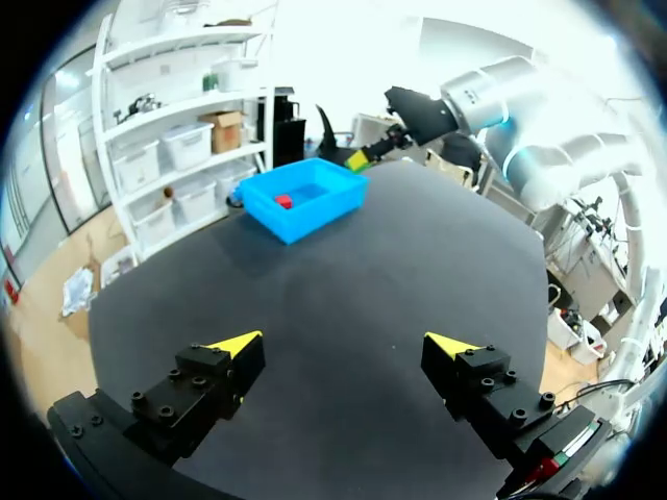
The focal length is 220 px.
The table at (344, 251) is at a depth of 390 millimetres.
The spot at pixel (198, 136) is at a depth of 917 millimetres.
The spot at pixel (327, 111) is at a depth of 2189 millimetres.
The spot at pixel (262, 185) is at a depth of 441 millimetres.
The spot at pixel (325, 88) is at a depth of 1976 millimetres.
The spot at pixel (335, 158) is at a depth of 1565 millimetres.
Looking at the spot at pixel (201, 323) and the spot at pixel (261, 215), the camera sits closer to the spot at pixel (201, 323).
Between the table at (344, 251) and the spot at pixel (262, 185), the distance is 236 millimetres.
